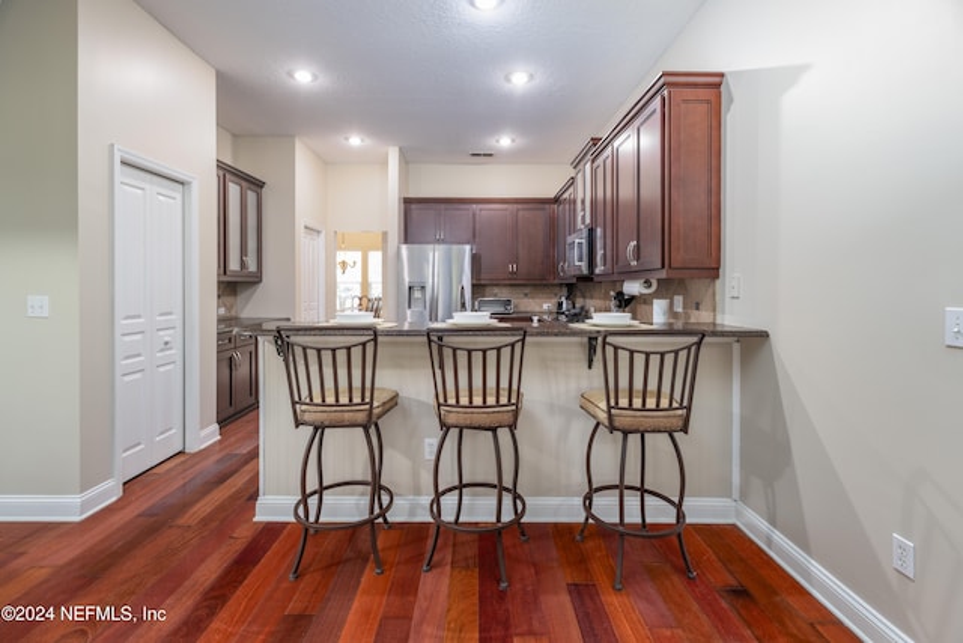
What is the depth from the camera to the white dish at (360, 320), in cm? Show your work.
Edges: (329, 320), (383, 320)
Physical size across the line of sight ≈ 26.9 cm
Size in the image = 383 − 329 = 54 px
Focal length ≈ 490 px
Depth = focal length × physical size / size in the image = 490 × 26.9 / 54 = 244.1 cm
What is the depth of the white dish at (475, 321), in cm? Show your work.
Edges: (446, 321), (498, 322)
Physical size across the line of sight ≈ 25.6 cm
Size in the image = √((498 − 446)² + (322 − 321)²) = 52 px
Depth = focal length × physical size / size in the image = 490 × 25.6 / 52 = 241.2 cm
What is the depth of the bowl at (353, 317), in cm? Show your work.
Edges: (334, 319), (376, 319)
Physical size across the line of sight ≈ 20.9 cm
Size in the image = 376 − 334 = 42 px
Depth = focal length × physical size / size in the image = 490 × 20.9 / 42 = 243.8 cm
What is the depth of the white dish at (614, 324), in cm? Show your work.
Edges: (586, 323), (641, 324)
Physical size across the line of sight ≈ 29.3 cm
Size in the image = √((641 − 586)² + (324 − 323)²) = 55 px
Depth = focal length × physical size / size in the image = 490 × 29.3 / 55 = 261.0 cm
